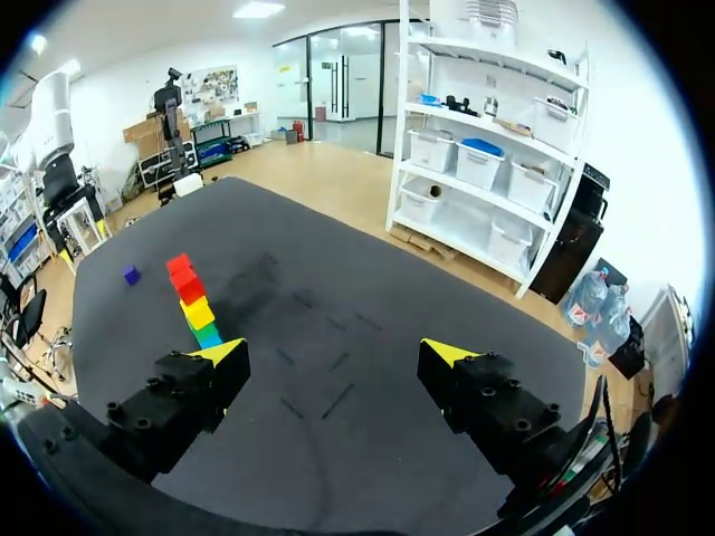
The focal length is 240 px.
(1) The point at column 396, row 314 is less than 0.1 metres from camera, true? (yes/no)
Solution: no
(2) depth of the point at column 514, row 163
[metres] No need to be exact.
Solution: Estimated at 0.94 metres.
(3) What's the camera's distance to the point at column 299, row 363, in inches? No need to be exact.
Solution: Somewhere near 11 inches.
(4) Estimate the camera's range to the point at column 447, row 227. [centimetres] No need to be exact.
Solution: The point at column 447, row 227 sits about 152 centimetres away.
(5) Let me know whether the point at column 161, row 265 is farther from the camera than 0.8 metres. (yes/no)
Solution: no
